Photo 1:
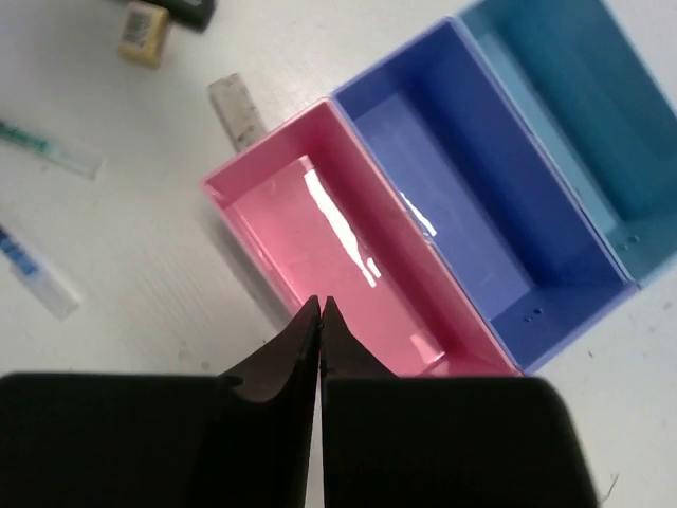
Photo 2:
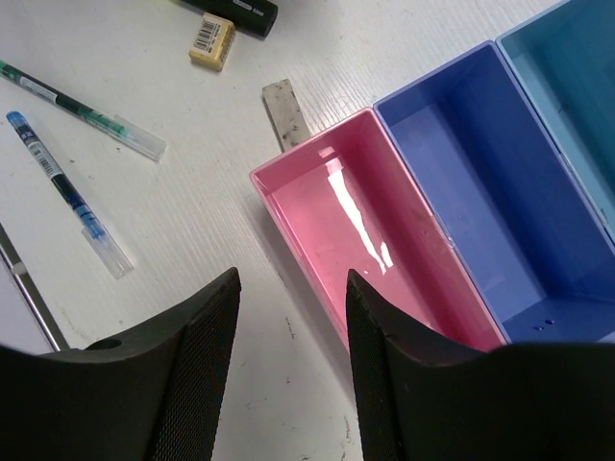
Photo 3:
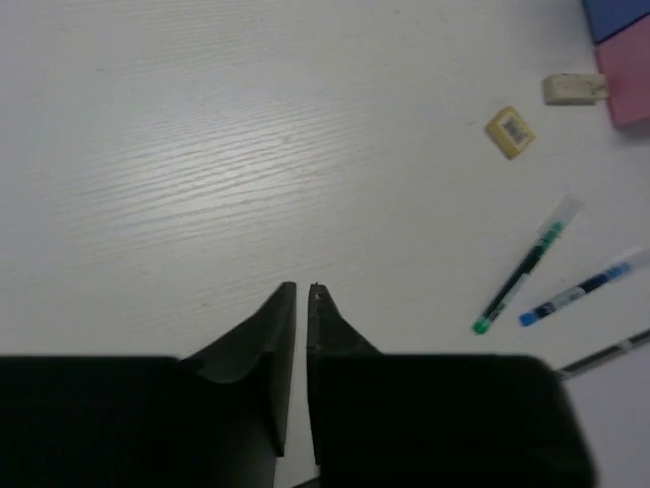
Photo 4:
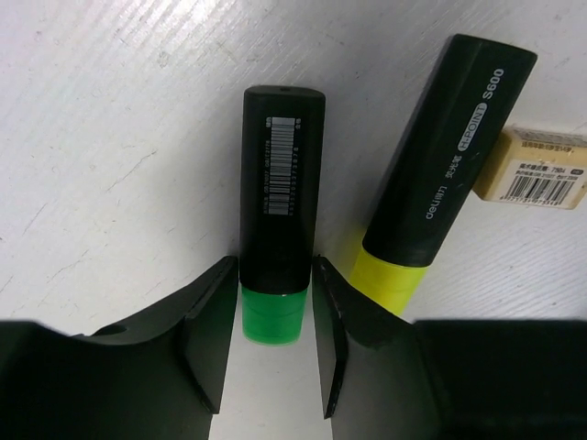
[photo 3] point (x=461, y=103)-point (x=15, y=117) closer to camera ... point (x=15, y=117)
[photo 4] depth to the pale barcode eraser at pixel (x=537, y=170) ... 11.0 centimeters
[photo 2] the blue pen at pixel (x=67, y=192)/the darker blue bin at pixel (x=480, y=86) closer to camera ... the darker blue bin
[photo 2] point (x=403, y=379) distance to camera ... 6.6 centimeters
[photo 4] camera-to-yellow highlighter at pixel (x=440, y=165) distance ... 10.9 centimeters
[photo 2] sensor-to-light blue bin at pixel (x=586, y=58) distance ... 23.3 centimeters
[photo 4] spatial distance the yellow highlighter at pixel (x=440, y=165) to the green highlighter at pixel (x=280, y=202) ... 5.1 centimeters
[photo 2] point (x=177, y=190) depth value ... 26.9 centimeters
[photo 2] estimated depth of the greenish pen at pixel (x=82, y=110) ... 26.6 centimeters
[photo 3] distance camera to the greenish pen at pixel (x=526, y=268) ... 31.0 centimeters
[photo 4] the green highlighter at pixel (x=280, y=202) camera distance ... 11.7 centimeters
